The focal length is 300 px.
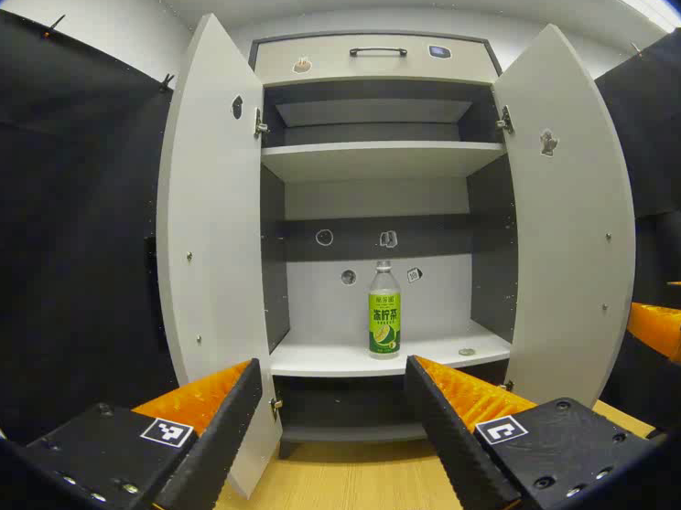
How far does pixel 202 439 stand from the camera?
2.95 inches

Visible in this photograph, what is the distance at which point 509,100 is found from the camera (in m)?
0.385

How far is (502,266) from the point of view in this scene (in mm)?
533

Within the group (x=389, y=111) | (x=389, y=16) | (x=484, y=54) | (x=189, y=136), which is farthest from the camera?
(x=389, y=16)

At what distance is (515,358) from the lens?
43.9cm

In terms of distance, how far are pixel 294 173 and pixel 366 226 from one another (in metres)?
0.228

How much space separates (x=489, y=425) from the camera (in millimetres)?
72

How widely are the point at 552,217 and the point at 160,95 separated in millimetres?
1286

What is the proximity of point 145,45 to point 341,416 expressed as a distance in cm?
206.0

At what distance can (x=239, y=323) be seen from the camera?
14.45 inches

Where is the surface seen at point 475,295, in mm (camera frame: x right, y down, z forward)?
(341, 122, 681)

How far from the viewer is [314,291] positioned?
2.366 feet

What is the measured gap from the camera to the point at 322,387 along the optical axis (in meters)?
0.697

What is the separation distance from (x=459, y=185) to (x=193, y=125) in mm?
648

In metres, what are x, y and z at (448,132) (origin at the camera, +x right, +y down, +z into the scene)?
(0.286, -0.357, 0.667)

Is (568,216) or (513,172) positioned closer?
(568,216)

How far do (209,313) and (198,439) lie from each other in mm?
231

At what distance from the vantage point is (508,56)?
3.809 feet

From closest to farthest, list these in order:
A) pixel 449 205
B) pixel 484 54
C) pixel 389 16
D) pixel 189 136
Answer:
pixel 189 136 < pixel 484 54 < pixel 449 205 < pixel 389 16

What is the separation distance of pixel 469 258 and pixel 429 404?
26.39 inches

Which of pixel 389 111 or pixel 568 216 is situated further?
pixel 389 111

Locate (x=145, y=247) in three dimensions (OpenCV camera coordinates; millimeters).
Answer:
(-665, -17, 839)
